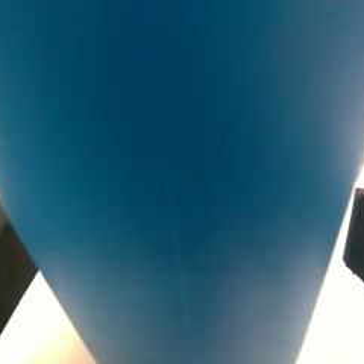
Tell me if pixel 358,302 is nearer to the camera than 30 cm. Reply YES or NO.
YES
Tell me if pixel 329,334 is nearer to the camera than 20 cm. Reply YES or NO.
YES
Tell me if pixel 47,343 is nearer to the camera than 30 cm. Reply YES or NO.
YES
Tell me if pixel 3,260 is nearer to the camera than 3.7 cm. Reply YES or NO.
NO
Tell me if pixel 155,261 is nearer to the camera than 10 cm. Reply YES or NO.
YES
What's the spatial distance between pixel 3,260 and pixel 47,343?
It comes to 64 mm.
